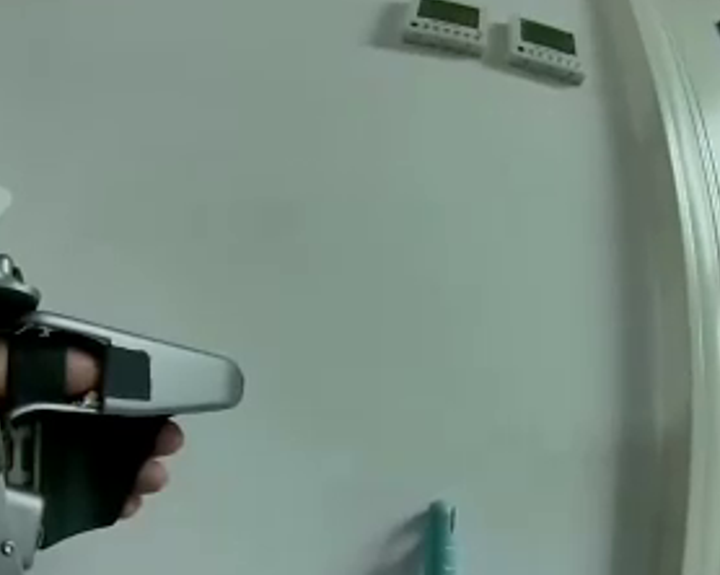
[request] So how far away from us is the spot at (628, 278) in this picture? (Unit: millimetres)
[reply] Approximately 311 mm.
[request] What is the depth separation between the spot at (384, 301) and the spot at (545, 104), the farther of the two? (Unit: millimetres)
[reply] 89 mm behind.
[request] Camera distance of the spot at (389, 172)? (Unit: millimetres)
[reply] The spot at (389, 172) sits about 347 mm away.
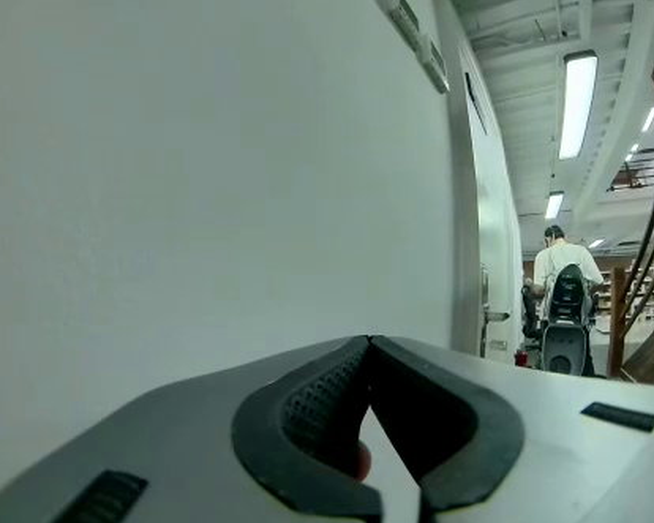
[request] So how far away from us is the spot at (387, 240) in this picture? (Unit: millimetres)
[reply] Approximately 210 mm.
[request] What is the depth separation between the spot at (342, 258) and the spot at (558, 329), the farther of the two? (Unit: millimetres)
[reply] 1086 mm behind.
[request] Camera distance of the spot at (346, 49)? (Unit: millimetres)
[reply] The spot at (346, 49) sits about 163 mm away.
